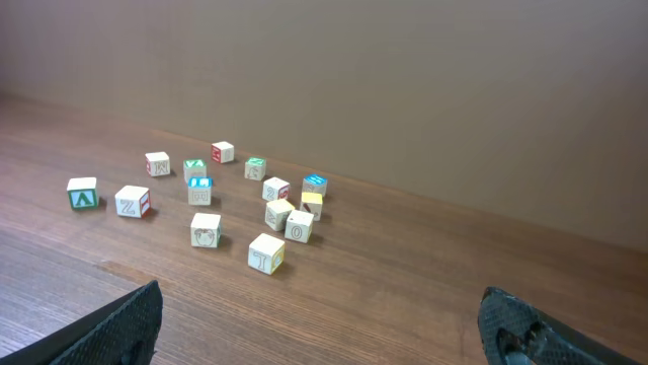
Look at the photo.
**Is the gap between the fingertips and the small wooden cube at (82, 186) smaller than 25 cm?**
Nope

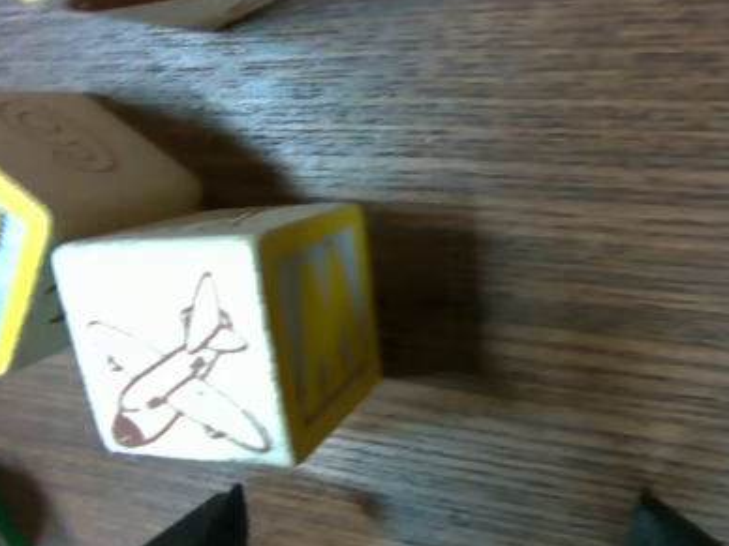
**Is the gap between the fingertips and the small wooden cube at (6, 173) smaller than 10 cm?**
Yep

